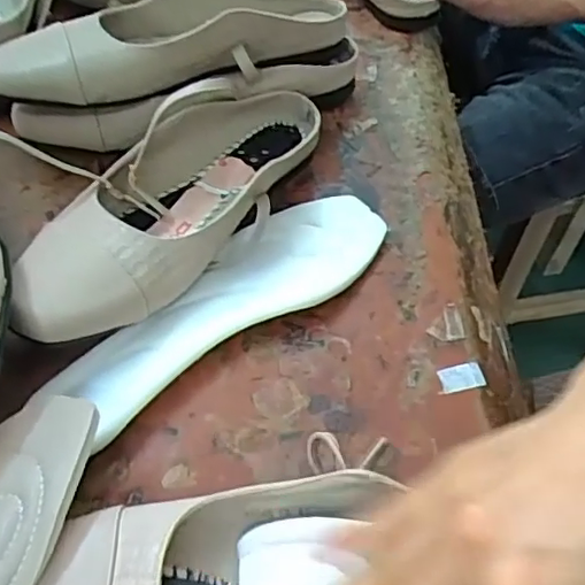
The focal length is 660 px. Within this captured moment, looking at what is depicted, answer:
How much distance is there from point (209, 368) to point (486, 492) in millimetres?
186

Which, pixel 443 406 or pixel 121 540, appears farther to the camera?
pixel 443 406

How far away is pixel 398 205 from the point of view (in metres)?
0.469

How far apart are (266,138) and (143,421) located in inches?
9.41

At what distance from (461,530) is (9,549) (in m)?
0.177

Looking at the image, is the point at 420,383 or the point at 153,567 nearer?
the point at 153,567

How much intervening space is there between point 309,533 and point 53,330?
6.65 inches

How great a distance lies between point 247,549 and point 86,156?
30.9 cm

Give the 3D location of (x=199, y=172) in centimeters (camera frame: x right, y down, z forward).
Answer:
(-6.5, -8.4, 46.5)

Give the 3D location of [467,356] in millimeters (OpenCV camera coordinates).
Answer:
(101, 37, 387)

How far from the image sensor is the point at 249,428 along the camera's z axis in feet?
1.182

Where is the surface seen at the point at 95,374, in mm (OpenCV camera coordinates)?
(-110, 46, 372)

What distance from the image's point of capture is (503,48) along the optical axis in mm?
763

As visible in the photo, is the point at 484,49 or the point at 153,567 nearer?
the point at 153,567

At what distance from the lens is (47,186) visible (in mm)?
474

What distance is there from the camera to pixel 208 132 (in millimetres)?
478

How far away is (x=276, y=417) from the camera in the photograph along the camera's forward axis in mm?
364

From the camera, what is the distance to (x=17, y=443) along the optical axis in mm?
303

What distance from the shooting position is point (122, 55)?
0.419m

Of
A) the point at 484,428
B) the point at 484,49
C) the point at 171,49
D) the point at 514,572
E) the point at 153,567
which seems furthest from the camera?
the point at 484,49

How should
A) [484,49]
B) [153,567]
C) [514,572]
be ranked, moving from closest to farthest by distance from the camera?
[514,572] < [153,567] < [484,49]

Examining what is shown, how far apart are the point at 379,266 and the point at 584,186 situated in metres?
0.403

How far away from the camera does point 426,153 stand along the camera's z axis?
19.54 inches
